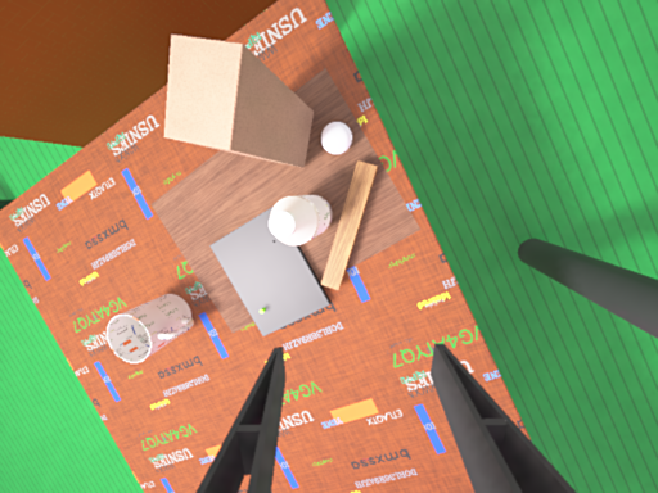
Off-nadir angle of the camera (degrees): 16 degrees
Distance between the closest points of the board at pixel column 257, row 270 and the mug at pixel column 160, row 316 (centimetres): 9.3 centimetres
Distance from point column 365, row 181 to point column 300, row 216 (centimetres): 12.3 centimetres
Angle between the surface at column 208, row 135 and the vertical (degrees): 90 degrees
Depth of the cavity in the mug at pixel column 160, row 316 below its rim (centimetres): 9.5 centimetres
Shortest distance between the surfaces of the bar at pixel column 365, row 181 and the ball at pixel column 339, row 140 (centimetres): 2.2 centimetres
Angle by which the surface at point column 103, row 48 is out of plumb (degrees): 0 degrees
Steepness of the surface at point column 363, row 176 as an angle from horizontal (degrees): 0 degrees
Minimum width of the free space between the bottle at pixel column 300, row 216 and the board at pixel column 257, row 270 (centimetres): 1.3 centimetres
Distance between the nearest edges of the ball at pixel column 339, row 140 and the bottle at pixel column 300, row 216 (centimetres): 6.5 centimetres
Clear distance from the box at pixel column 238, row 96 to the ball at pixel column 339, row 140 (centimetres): 2.5 centimetres
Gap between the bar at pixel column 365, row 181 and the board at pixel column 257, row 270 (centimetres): 0.7 centimetres
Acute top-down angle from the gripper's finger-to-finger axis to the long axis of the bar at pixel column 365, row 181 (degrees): 73 degrees
